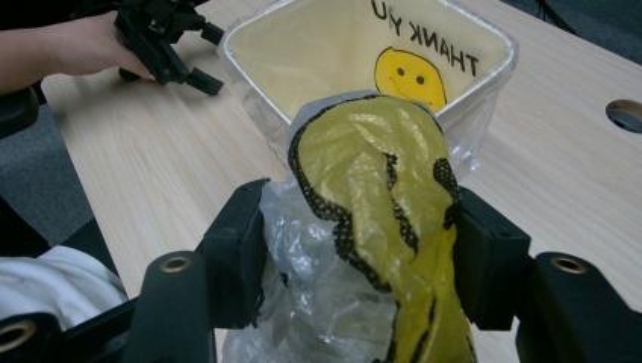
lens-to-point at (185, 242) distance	31.4 cm
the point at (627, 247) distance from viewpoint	28.1 cm
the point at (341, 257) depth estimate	6.9 cm
